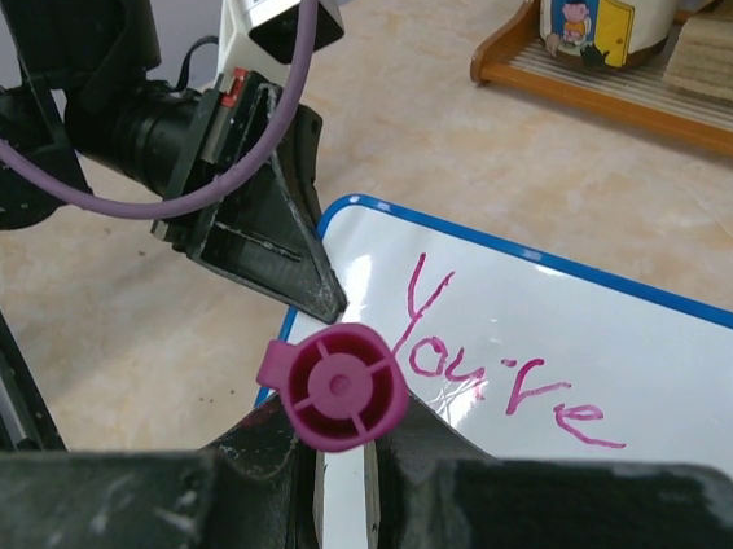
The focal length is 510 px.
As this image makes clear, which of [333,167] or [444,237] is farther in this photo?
[333,167]

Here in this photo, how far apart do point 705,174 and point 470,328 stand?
1.035 feet

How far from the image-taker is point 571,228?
40.1 cm

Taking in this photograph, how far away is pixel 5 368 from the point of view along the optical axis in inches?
15.99

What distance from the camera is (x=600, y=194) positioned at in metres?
0.42

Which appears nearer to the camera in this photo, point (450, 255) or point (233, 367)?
point (450, 255)

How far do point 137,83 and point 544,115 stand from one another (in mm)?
366

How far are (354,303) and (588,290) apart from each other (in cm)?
10.7

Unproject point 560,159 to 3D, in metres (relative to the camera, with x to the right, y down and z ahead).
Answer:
(0.171, -0.101, 0.449)

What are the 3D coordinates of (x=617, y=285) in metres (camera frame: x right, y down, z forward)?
(0.099, 0.004, 0.199)

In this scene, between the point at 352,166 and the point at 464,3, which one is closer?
the point at 352,166

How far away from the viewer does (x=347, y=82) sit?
58.1 centimetres

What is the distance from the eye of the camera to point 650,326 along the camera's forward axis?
0.630 ft

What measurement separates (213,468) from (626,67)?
1.834 feet

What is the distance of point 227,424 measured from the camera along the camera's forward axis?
0.34 m

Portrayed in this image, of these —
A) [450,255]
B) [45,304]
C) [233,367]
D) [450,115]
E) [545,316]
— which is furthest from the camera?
[450,115]

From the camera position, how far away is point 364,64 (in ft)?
1.97

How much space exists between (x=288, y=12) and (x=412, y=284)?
0.14 metres

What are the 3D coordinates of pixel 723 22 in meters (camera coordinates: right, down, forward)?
(0.289, -0.204, 0.415)

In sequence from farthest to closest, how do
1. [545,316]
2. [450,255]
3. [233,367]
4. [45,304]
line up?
1. [45,304]
2. [233,367]
3. [450,255]
4. [545,316]

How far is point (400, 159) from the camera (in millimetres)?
484

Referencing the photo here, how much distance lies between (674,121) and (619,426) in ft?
1.09

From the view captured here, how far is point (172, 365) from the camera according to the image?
381 millimetres
